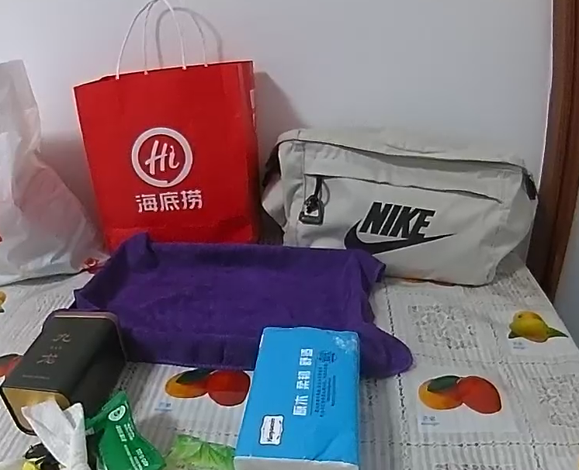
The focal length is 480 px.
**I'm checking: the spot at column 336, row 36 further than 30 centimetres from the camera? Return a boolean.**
True

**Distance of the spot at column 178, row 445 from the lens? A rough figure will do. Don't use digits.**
Thirty-three centimetres.

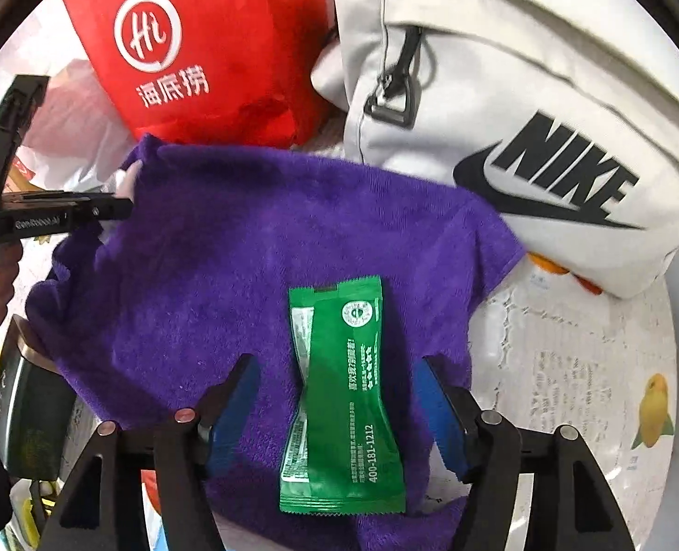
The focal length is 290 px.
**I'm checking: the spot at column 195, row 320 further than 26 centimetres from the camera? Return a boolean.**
False

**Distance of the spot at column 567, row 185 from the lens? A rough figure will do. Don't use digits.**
Twelve centimetres.

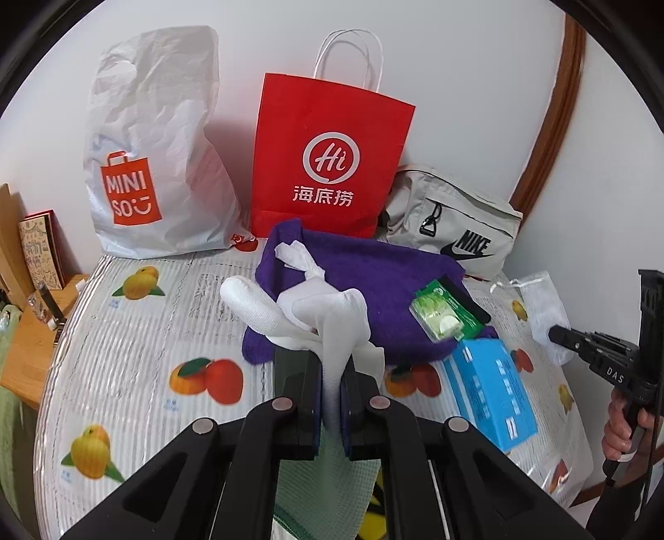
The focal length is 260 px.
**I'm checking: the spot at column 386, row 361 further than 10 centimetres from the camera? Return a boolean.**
True

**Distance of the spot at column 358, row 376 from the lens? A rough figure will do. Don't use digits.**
Nine centimetres.

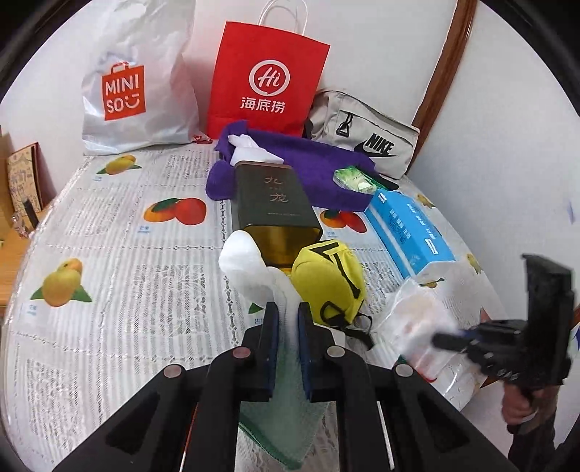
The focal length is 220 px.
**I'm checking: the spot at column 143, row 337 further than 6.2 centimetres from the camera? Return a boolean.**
True

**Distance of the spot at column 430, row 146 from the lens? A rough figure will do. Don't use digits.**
Sixty-five centimetres.

